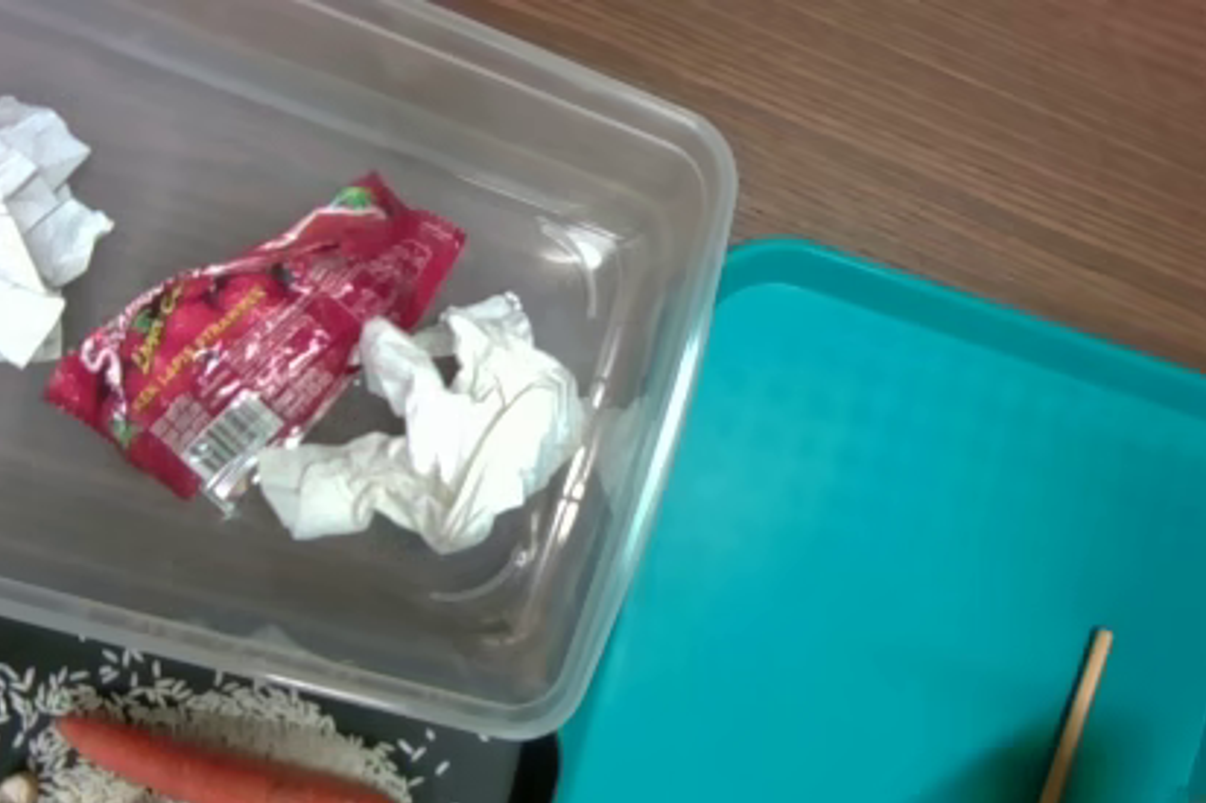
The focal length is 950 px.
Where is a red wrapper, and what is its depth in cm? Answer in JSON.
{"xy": [214, 369], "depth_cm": 32.2}
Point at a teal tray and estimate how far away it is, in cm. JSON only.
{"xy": [968, 486], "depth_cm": 39.8}
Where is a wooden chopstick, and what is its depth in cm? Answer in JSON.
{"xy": [1102, 638], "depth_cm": 41.1}
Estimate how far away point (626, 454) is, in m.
0.294
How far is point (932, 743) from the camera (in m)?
0.402
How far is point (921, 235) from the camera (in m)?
0.388
